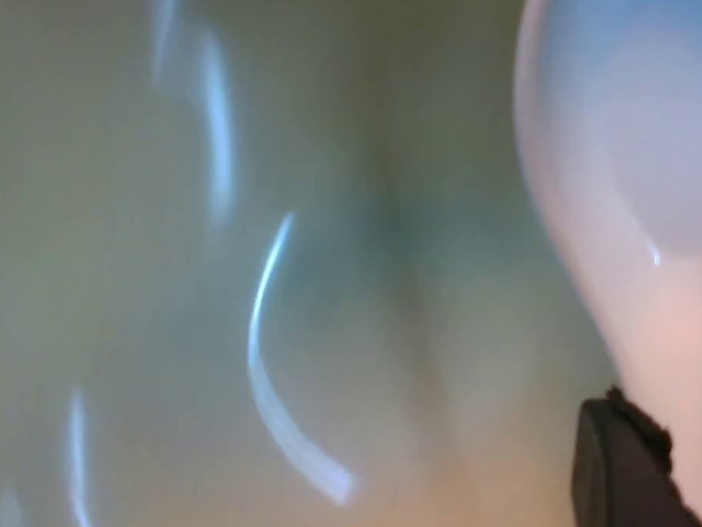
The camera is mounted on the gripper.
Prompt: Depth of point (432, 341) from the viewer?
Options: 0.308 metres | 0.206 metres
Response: 0.206 metres

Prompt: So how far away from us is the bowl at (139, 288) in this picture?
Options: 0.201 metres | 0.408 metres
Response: 0.201 metres

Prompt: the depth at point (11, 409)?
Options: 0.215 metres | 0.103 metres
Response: 0.215 metres

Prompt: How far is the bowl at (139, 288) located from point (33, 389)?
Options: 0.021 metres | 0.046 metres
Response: 0.046 metres

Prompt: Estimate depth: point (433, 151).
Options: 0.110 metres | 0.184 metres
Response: 0.184 metres

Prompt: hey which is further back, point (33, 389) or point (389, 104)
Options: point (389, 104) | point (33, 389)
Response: point (33, 389)

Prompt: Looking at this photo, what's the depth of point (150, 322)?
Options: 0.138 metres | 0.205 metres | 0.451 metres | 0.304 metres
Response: 0.205 metres

